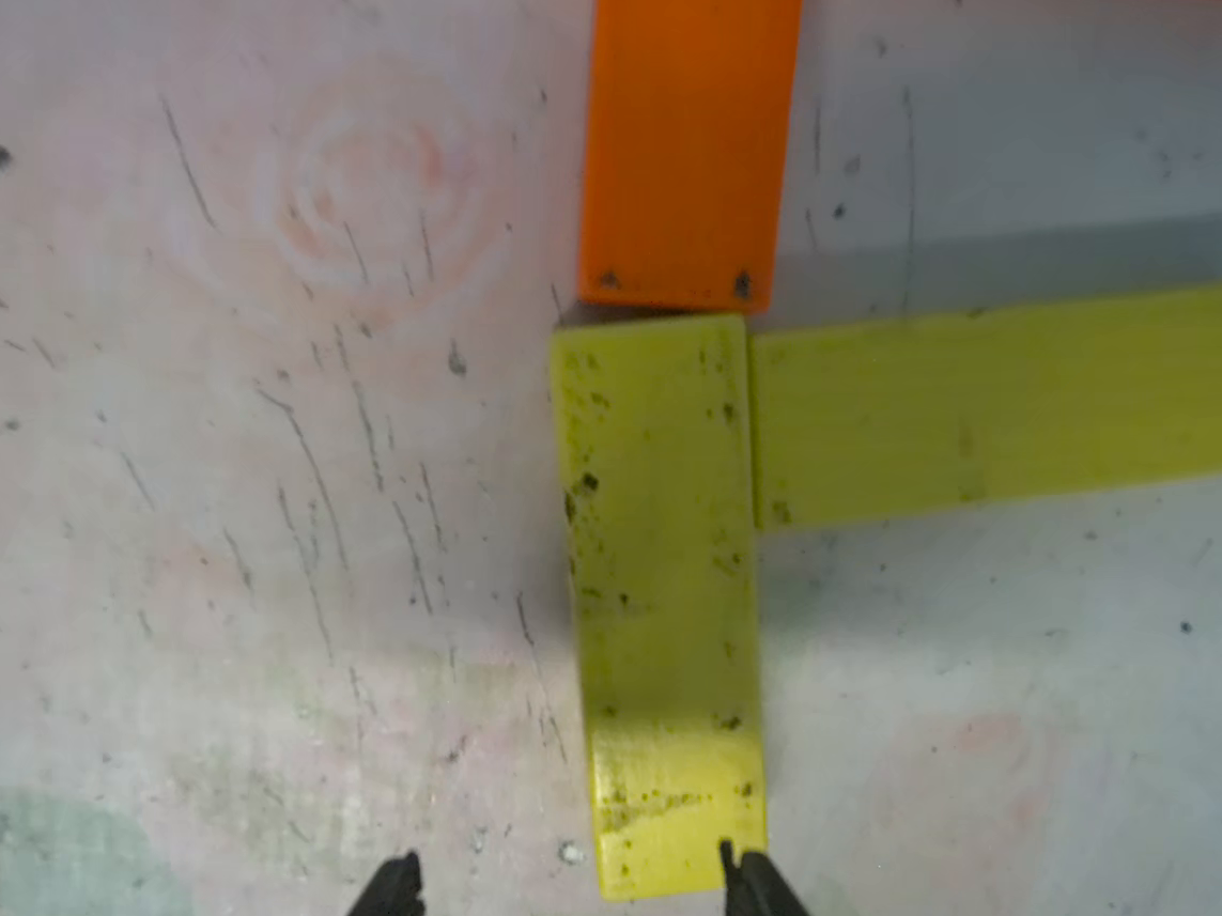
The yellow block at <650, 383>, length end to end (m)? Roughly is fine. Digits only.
0.09

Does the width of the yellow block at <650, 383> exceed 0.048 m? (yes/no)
No.

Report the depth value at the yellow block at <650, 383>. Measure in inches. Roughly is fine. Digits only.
4

